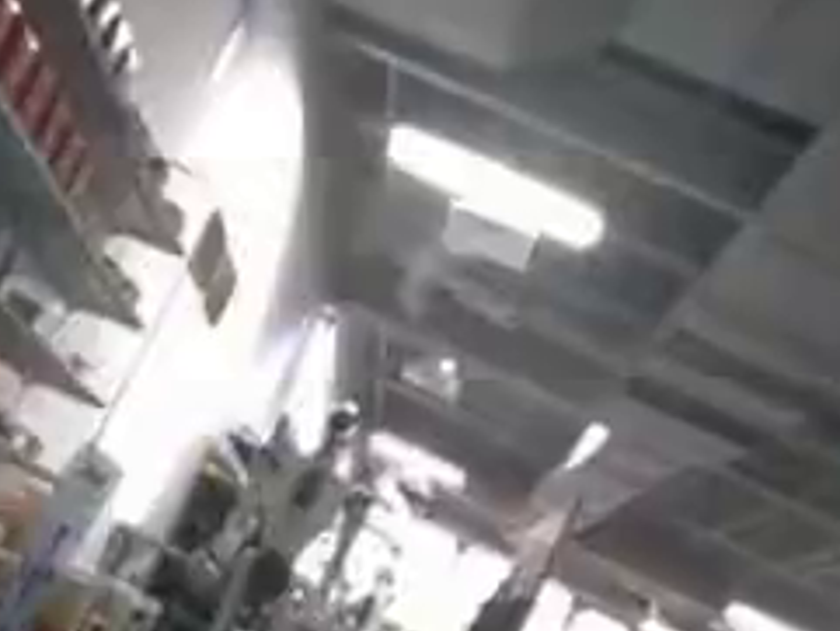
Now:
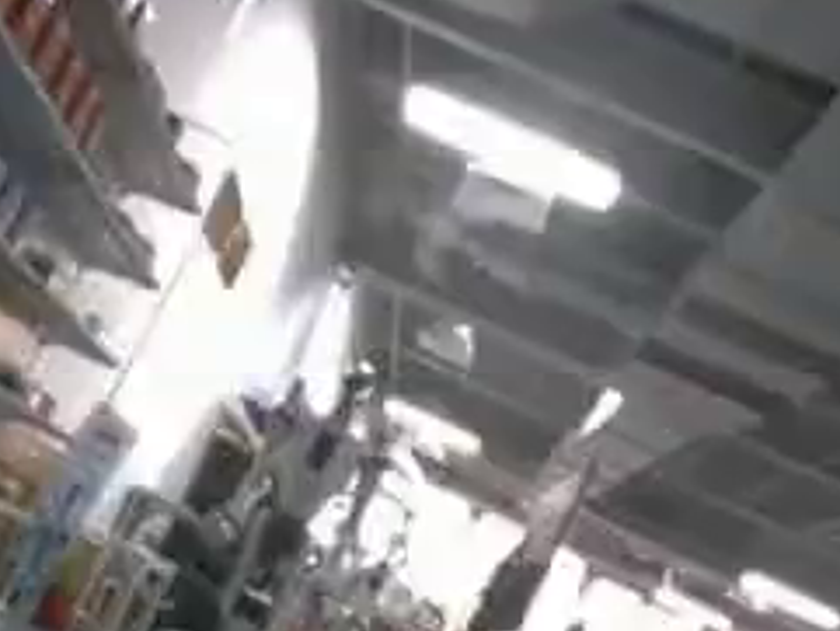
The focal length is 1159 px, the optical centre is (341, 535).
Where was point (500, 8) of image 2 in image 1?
[482, 51]
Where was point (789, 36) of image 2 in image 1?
[767, 78]
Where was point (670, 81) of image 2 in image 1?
[651, 122]
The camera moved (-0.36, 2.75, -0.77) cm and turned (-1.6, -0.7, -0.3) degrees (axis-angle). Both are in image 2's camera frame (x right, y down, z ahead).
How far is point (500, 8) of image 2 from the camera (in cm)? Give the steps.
Match in image 1: (482, 51)
Lens distortion: small
Without the rotation = (482, 51) rotated by (1.6, 0.7, 0.3) degrees = (501, 13)
Disparity in y = 13 - 8 = 5 px, too small to triangulate
Estimated depth ≈ 653.9 cm
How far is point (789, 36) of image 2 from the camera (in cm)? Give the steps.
Match in image 1: (767, 78)
Lens distortion: small
Without the rotation = (767, 78) rotated by (1.6, 0.7, 0.3) degrees = (791, 40)
Disparity in y = 40 - 36 = 4 px, too small to triangulate
Estimated depth ≈ 549.6 cm
